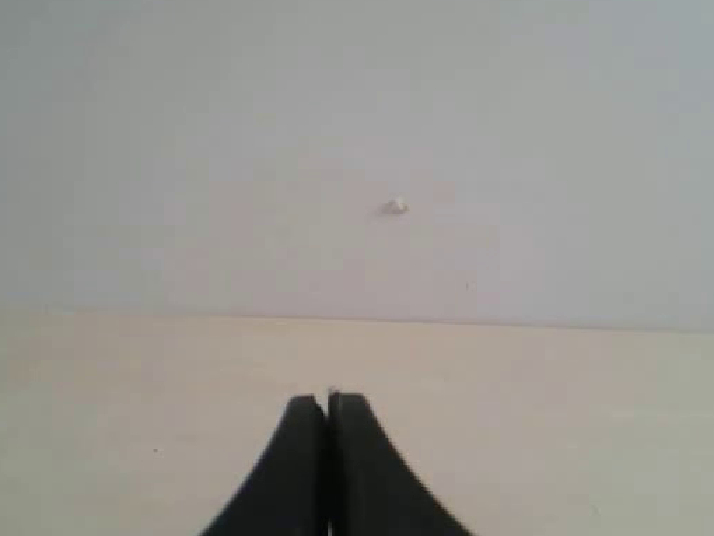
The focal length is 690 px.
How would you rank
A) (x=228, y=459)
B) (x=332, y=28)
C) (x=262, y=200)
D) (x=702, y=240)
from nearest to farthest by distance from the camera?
(x=228, y=459) → (x=332, y=28) → (x=262, y=200) → (x=702, y=240)

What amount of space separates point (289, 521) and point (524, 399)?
0.552m

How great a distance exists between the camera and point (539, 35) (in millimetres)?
621

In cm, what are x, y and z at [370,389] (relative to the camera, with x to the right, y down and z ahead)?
(1.1, 10.4, 59.3)

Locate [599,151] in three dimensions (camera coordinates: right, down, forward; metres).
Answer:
(0.230, -0.110, 0.671)

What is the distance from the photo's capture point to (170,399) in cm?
55.0

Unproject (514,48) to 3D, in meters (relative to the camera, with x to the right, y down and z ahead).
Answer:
(0.139, -0.195, 0.623)

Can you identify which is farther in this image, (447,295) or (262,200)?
(447,295)

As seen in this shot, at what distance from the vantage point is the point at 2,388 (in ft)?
1.774

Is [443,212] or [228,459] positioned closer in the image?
[228,459]

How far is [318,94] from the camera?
0.624 m

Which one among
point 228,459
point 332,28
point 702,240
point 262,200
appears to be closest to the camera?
point 228,459

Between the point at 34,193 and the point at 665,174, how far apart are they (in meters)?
0.603

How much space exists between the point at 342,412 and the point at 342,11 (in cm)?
54.5

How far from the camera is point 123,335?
0.645 meters

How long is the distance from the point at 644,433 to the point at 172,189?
0.460 m

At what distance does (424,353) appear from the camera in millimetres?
668

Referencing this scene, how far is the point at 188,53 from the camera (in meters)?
0.598

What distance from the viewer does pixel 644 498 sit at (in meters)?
0.491

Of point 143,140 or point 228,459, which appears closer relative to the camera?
point 228,459

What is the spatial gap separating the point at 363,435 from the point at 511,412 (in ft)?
1.664

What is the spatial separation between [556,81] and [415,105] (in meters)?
0.129

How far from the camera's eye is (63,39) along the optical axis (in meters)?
0.584
